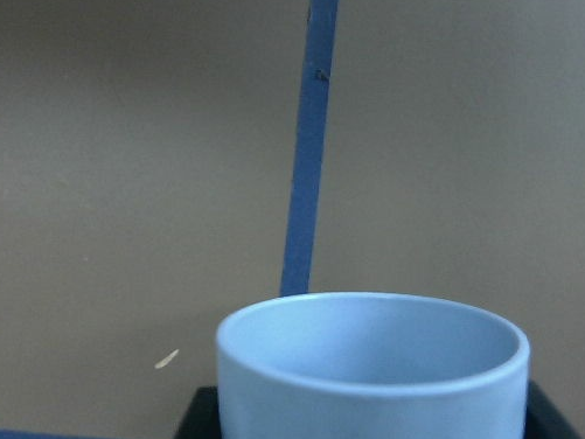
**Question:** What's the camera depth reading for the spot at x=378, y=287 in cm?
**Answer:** 19.8

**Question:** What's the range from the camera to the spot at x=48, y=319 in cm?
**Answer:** 19.3

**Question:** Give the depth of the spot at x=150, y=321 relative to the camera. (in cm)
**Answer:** 19.4

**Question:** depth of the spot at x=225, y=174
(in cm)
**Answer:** 19.5

